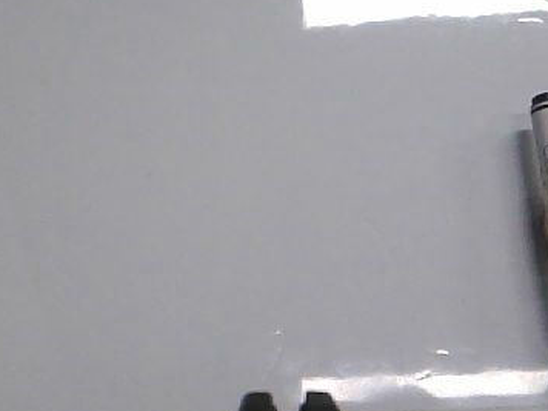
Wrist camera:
Please tell me the depth of the spot at pixel x=485, y=243 as seen from the camera.

14.5 inches

Please tell me the depth of the spot at pixel x=364, y=247 as seen from the camera.

14.4 inches

Please tell me the depth of the spot at pixel x=387, y=248 as seen from the camera.

14.4 inches

